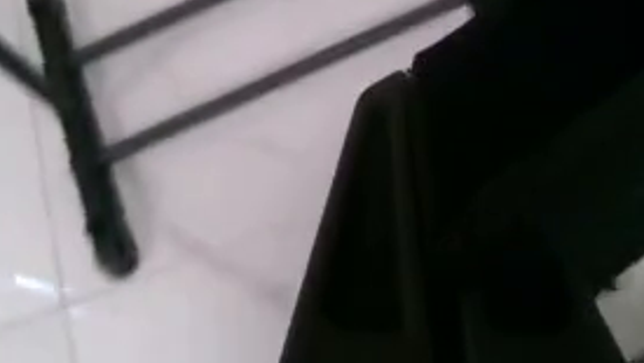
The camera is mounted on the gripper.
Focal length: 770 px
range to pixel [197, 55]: 0.919 m
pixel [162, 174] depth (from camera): 0.877 m
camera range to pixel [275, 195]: 0.846 m
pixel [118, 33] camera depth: 0.942 m
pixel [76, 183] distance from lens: 0.861 m
